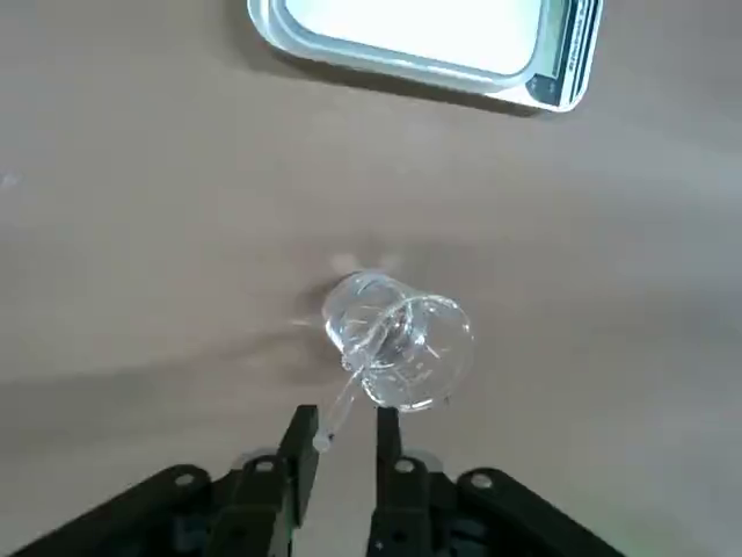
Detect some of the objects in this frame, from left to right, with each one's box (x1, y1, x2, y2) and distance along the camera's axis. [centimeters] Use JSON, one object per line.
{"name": "digital scale", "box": [247, 0, 604, 113], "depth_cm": 23.7}
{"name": "clear glass stirring rod", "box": [313, 367, 364, 453], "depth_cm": 28.0}
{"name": "clear glass cup", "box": [314, 270, 473, 451], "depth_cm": 24.7}

